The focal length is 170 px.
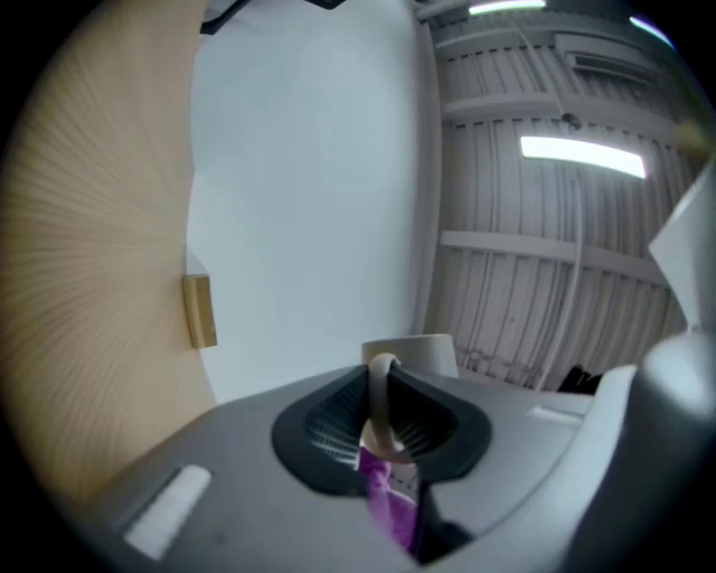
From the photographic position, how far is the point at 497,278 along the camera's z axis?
4.729 ft

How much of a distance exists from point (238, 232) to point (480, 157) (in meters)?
2.26

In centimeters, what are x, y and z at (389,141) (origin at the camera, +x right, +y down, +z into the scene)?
(16.6, -104.3, 100.8)

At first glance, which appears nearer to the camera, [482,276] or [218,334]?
[218,334]

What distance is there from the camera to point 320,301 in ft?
2.81

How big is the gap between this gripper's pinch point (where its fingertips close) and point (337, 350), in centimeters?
96.9

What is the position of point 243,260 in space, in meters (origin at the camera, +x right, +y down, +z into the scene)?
(-0.484, -0.095, 0.571)

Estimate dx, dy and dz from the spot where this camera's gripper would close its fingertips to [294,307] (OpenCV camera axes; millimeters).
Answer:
(-347, 55, 642)

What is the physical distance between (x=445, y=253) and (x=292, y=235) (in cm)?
158.0

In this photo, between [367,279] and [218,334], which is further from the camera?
[367,279]

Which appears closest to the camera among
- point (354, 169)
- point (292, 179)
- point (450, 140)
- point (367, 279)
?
point (292, 179)

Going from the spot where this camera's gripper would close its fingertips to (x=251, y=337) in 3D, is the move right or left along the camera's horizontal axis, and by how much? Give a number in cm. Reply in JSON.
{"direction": "left", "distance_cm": 49.2}

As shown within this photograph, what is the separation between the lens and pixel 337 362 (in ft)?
3.30

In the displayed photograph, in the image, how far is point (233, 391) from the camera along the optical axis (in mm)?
545

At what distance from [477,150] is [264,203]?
7.075 ft

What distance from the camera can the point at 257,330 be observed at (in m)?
0.63

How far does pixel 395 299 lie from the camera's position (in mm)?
1380

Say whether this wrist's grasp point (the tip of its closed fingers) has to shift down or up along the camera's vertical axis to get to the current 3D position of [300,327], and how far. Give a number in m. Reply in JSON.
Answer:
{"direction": "down", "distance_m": 0.159}

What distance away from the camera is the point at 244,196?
1.744ft

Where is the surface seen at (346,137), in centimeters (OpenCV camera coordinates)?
(-11.9, -84.2, 77.8)

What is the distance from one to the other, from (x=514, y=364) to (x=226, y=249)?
2.40m

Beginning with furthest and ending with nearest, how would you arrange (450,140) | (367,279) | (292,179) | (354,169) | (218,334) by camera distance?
(450,140), (367,279), (354,169), (292,179), (218,334)

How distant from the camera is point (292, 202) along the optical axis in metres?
0.68

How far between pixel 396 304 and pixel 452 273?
0.83 m

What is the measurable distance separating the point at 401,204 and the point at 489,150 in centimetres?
135.1

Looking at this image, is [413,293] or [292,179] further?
[413,293]

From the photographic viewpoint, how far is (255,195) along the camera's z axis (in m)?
0.56
